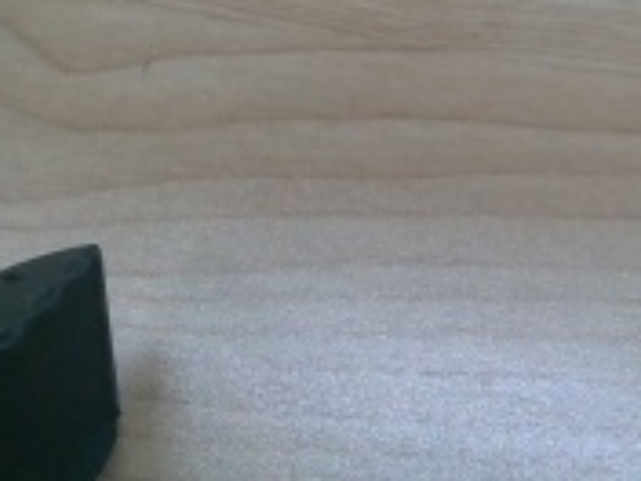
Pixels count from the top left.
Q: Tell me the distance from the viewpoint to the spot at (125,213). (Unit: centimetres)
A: About 11.7 centimetres from the camera.
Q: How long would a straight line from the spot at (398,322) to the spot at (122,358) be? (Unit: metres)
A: About 0.037 metres.
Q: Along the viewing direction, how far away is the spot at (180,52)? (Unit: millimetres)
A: It's roughly 131 millimetres from the lens.
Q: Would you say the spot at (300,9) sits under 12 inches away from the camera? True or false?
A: true
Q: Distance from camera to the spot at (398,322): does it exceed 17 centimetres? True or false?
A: false
